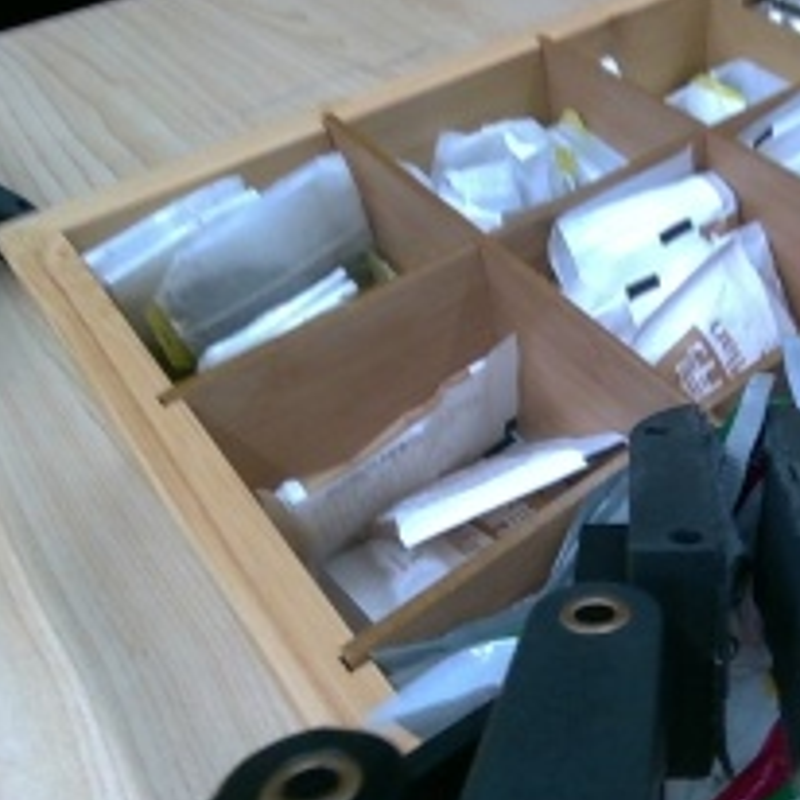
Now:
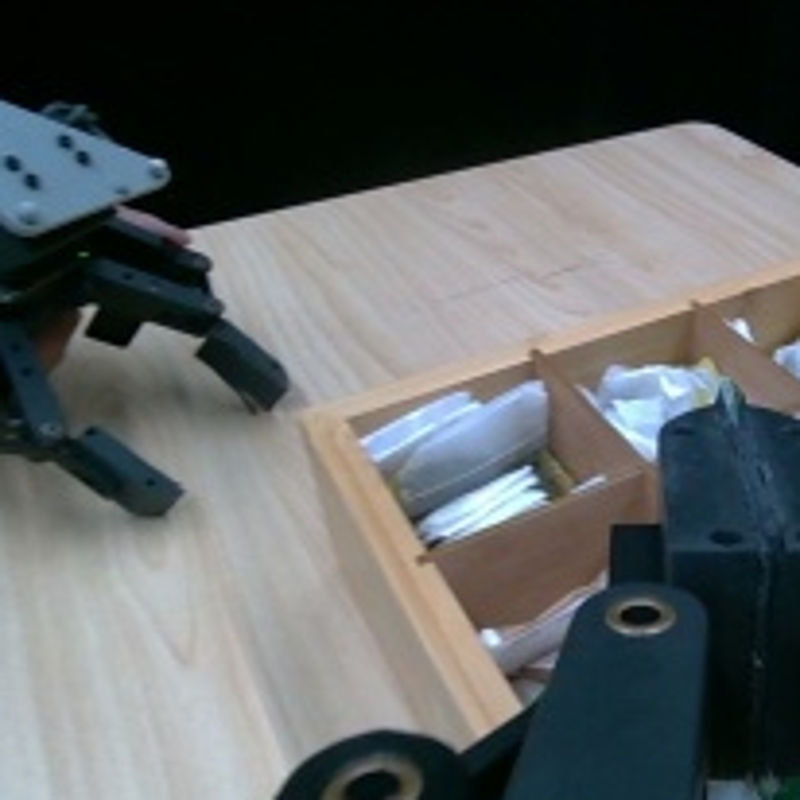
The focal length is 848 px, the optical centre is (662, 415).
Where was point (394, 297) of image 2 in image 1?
[192, 111]
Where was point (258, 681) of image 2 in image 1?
[41, 592]
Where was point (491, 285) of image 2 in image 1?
[314, 83]
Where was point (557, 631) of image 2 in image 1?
[394, 470]
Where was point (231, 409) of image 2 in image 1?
out of view
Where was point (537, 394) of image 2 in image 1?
[337, 171]
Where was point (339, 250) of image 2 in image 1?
[118, 64]
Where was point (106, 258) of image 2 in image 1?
out of view
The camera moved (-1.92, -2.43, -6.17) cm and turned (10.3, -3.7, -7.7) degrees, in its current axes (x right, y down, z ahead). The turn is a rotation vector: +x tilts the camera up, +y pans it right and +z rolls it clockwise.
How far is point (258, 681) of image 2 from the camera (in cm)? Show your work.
Same point in image 1: (41, 592)
Lens distortion: small
Without the rotation = (41, 592) rotated by (-10.3, 3.7, 7.7) degrees = (68, 663)
Shift in x = 68 − 258 = -190 px
Pixels from centre = 68 − 662 = -594 px
Depth = (focal length × move right − pixels from centre × move ahead) / shift = (848 × (-1.92) − (-594) × (-6.17)) / (-190) = (-1628.16 − 3664.98) / (-190) = -5293.14 / (-190) = 27.9 cm
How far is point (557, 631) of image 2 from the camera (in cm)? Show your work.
Same point in image 1: (394, 470)
Lens distortion: small
Without the rotation = (394, 470) rotated by (-10.3, 3.7, 7.7) degrees = (432, 590)
Shift in x = 432 − 557 = -125 px
Pixels from centre = 432 − 662 = -230 px
Depth = (focal length × move right − pixels from centre × move ahead) / shift = (848 × (-1.92) − (-230) × (-6.17)) / (-125) = (-1628.16 − 1419.1) / (-125) = -3047.26 / (-125) = 24.4 cm
